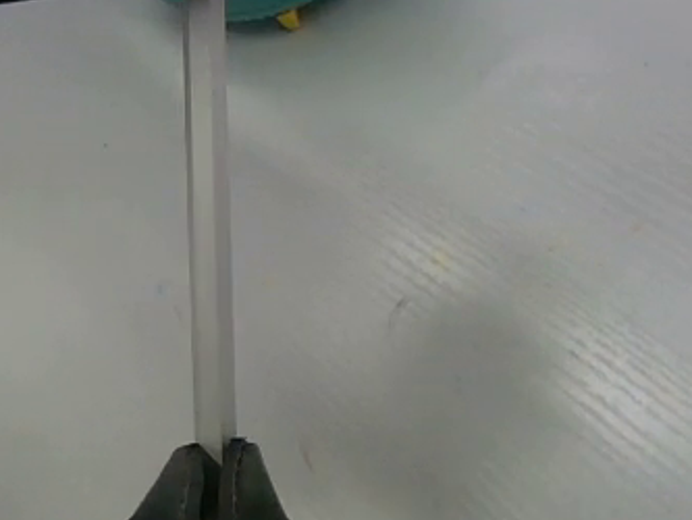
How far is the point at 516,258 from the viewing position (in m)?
0.294

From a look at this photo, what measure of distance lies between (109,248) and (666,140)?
22.2 cm

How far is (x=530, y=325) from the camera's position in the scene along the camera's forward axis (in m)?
0.284

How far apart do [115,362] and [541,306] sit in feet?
0.564

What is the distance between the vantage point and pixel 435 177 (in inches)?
12.40

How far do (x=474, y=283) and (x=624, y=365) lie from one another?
5.6 cm

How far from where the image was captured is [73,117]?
391mm

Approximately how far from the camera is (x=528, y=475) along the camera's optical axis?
26.8 cm

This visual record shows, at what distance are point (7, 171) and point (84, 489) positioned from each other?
0.168m

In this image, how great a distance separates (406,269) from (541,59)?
9.0cm

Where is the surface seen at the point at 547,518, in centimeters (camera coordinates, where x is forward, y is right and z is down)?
(26.1, 6.4, 8.2)

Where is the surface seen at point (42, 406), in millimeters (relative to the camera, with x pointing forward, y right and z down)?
(342, -132, 63)

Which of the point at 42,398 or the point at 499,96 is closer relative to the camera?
the point at 499,96

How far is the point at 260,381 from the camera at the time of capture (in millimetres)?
311

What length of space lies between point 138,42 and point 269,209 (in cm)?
12.0

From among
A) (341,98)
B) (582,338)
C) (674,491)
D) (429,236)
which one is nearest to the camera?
(674,491)

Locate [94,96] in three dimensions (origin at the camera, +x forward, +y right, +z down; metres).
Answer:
(0.391, -0.120, -0.078)

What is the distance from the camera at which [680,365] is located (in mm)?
265

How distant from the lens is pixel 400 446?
0.285 m

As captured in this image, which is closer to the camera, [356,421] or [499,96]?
[356,421]

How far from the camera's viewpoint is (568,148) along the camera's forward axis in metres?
0.302

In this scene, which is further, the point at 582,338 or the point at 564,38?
the point at 564,38

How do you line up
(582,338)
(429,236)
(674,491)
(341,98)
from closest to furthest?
(674,491) < (582,338) < (429,236) < (341,98)
